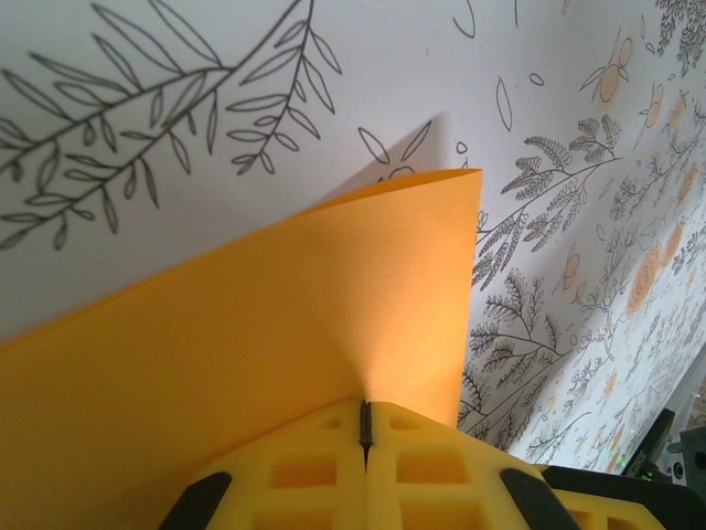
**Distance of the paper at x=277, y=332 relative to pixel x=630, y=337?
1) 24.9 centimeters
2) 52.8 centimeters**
1

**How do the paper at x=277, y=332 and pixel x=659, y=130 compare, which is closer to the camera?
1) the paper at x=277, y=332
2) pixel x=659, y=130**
1

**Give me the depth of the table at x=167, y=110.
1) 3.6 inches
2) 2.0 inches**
2

